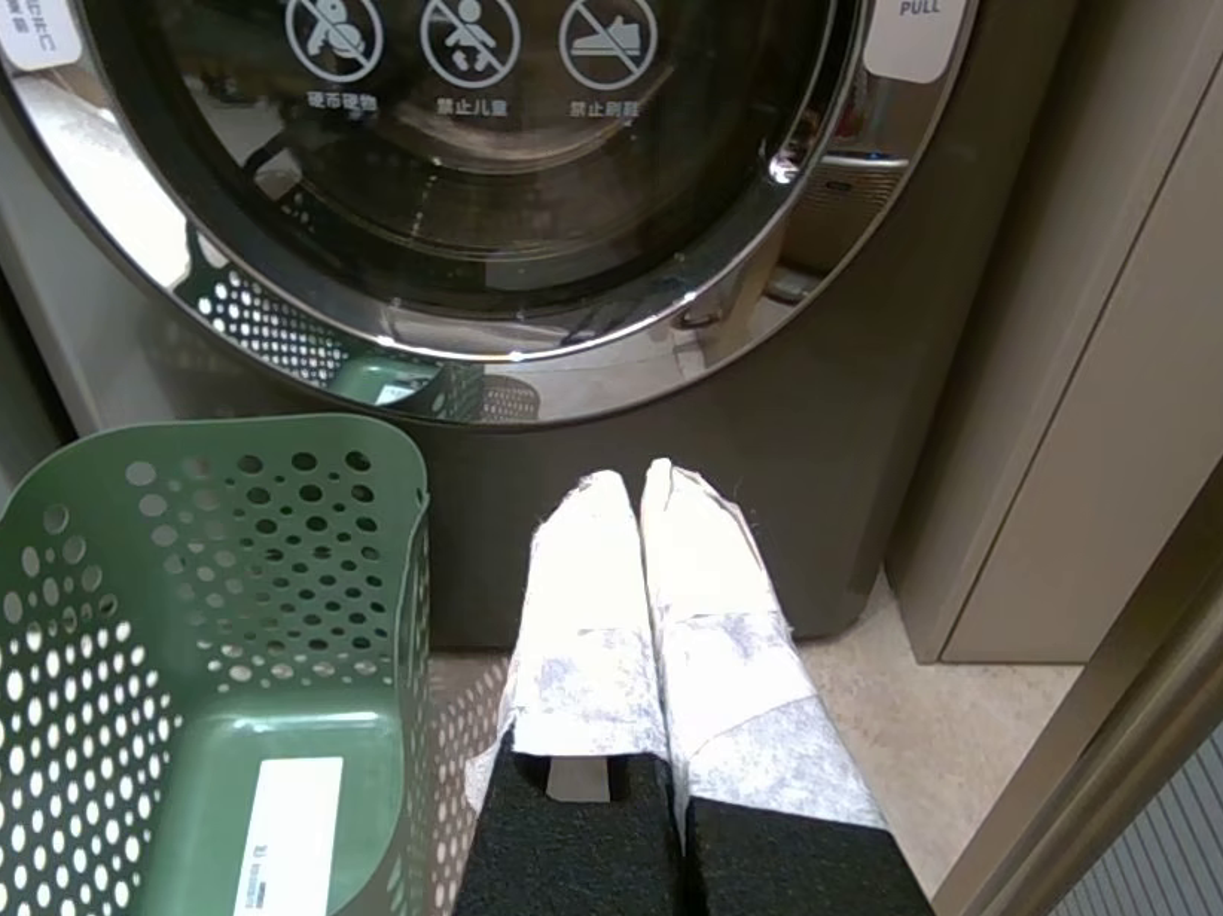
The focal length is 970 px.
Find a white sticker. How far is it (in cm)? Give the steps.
Pixel: (298, 782)
Edges: (244, 848), (331, 860)
Span in pixels = sqrt((331 - 244)^2 + (860 - 848)^2) = 88 px
Real span ≈ 7.1 cm
Distance = focal length * real span / span in pixels = 970 * 7.1 / 88 = 78.3 cm
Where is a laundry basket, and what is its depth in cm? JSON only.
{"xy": [133, 860], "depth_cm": 72.2}
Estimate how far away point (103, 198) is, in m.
0.580
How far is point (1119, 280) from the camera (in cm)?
60.7
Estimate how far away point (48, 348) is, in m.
0.699
